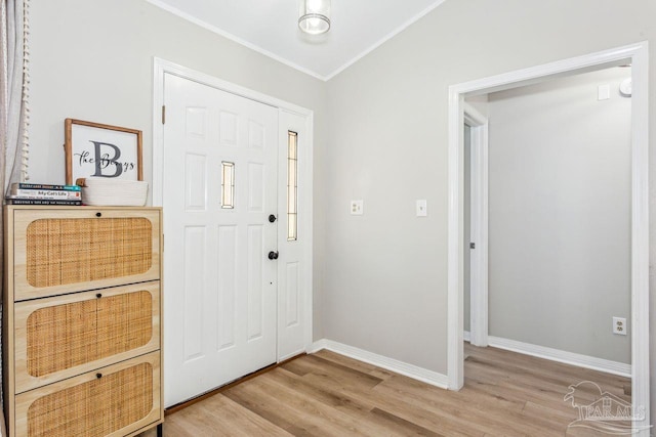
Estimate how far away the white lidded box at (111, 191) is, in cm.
166.3
